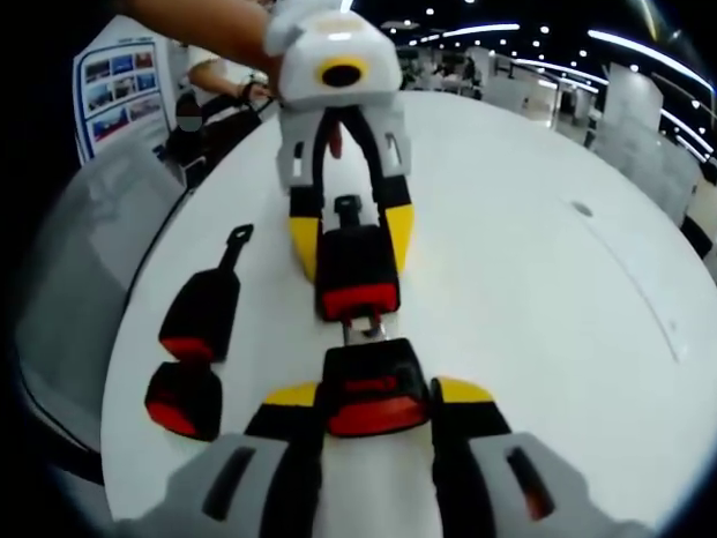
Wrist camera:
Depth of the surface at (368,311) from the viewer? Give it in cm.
I'd estimate 14.4 centimeters.
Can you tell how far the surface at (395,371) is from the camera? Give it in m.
Maybe 0.105 meters.
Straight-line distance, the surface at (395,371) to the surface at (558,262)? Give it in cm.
Close to 19.0 centimeters.
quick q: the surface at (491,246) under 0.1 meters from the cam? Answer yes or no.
No
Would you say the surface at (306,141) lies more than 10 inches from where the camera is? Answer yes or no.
No
